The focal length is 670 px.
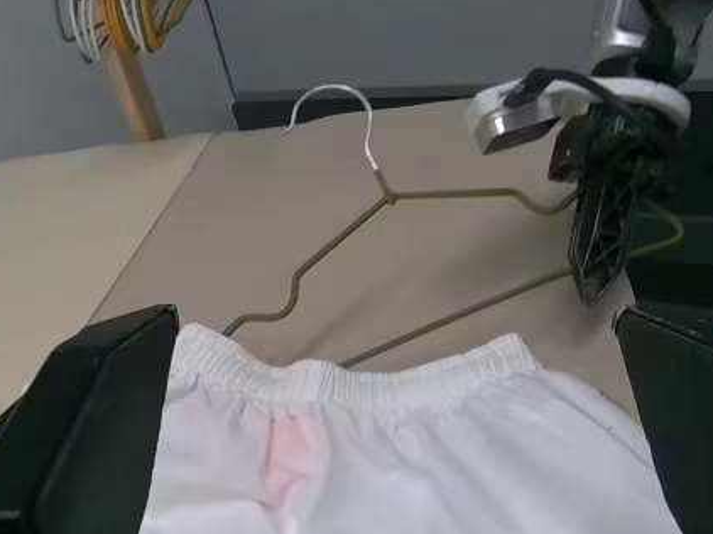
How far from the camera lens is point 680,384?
8.9cm

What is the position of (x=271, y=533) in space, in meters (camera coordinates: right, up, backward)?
(-0.039, -0.120, -0.293)

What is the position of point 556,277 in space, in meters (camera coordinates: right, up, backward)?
(0.126, -0.007, -0.430)

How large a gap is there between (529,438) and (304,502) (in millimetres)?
110

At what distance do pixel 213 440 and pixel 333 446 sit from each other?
63mm

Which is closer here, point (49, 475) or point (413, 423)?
point (49, 475)

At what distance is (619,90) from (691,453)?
327 millimetres

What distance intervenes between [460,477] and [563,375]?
80mm

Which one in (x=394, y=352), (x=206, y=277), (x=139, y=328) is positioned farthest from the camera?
(x=206, y=277)

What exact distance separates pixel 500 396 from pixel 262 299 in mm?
202

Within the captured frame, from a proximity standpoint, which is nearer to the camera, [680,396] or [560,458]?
[680,396]

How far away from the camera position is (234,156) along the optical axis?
2.310ft

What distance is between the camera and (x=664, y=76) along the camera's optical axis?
0.39 m

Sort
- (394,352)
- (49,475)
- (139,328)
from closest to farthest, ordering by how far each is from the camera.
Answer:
(49,475), (139,328), (394,352)

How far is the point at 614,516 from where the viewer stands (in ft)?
0.91

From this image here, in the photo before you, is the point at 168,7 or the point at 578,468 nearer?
the point at 578,468

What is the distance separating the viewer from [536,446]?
0.31 metres

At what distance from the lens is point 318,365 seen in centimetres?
37.5

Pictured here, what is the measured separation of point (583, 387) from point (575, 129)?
0.15 meters

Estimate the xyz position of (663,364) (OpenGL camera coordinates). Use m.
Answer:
(0.043, -0.014, -0.094)

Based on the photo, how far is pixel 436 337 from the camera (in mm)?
409

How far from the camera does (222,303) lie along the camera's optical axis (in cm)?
48.0

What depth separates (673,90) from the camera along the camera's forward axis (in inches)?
14.65
